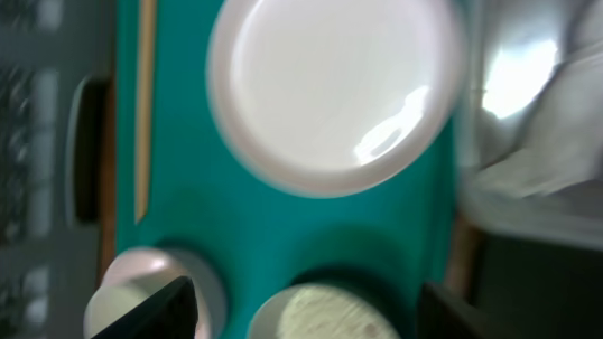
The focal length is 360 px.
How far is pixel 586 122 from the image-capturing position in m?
0.18

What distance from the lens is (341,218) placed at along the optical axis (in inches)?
11.22

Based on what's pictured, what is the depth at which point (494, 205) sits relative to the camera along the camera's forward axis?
0.24 m

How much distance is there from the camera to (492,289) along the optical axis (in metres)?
0.24

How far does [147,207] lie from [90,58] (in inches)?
6.03

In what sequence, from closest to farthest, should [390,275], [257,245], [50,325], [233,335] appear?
1. [390,275]
2. [257,245]
3. [233,335]
4. [50,325]

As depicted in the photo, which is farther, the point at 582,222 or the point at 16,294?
the point at 16,294

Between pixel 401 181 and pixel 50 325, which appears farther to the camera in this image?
pixel 50 325

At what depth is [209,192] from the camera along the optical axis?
1.092 ft

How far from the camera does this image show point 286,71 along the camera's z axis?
28.4 centimetres

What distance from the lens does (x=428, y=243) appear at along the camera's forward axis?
0.26m

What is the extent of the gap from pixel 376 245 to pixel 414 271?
0.107 ft

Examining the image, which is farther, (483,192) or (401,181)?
(401,181)

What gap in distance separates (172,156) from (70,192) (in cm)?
11.3

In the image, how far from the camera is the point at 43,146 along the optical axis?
330mm

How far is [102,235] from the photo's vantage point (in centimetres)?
40.0

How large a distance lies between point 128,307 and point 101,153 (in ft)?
0.63

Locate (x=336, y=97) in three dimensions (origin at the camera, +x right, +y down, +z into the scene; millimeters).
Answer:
(26, -54, 271)

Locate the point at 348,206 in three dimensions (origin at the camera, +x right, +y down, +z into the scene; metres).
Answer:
(0.036, 0.029, 0.282)

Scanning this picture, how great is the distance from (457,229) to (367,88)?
11.7 centimetres

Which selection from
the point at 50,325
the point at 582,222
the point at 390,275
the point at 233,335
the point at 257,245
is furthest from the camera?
the point at 50,325

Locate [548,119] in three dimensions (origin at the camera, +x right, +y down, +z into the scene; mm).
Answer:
(131, -27, 189)

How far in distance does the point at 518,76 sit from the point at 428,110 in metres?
0.06
